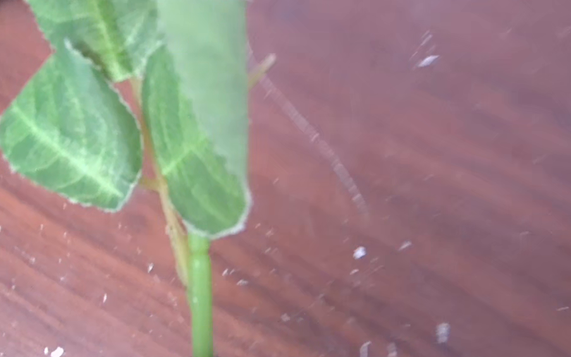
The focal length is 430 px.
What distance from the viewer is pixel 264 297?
254 millimetres

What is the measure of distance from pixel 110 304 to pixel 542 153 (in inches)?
11.65

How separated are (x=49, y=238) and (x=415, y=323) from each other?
0.22m

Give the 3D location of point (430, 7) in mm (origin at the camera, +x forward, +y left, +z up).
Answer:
(351, -104, 122)

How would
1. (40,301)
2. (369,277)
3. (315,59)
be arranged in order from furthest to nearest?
1. (315,59)
2. (369,277)
3. (40,301)

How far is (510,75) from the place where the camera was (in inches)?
13.76

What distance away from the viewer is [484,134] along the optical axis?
1.076ft

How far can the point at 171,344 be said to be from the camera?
0.23m

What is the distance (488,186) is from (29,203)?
0.29m

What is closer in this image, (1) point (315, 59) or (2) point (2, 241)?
(2) point (2, 241)

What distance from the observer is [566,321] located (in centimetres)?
30.2

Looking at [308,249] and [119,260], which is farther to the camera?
[308,249]

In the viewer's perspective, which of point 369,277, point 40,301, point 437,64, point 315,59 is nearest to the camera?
point 40,301

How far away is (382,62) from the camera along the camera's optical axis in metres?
0.33

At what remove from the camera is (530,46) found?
14.27 inches

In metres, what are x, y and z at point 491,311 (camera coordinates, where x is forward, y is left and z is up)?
(0.291, -0.113, -0.071)

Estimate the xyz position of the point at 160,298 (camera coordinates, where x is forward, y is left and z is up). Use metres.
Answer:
(0.236, 0.071, -0.064)

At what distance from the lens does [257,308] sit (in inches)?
9.89

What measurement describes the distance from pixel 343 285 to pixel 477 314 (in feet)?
0.26

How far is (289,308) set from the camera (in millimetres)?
257

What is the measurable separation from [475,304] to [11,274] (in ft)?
0.89

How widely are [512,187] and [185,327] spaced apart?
0.23 meters

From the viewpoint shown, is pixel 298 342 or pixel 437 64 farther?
pixel 437 64
